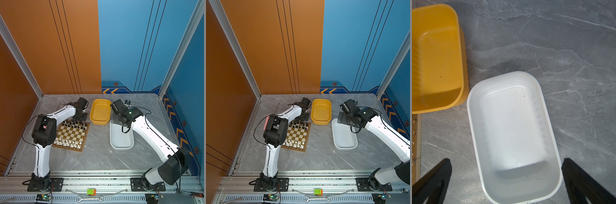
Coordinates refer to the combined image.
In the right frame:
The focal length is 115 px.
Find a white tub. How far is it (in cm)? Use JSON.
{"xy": [514, 123], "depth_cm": 30.0}
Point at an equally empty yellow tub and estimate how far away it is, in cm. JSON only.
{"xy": [428, 61], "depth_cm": 33.8}
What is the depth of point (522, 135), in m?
0.29
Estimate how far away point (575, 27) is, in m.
0.32
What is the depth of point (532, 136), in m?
0.29
